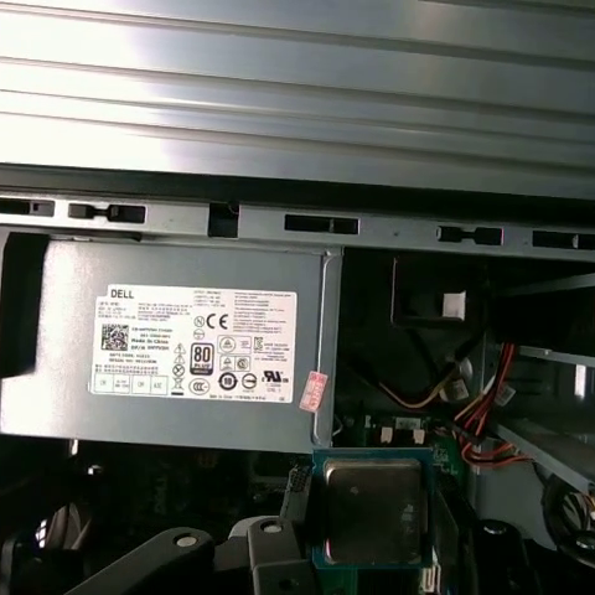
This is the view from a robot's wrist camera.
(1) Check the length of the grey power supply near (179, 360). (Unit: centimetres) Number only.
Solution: 11.3
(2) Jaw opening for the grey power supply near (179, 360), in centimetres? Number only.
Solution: 7.6
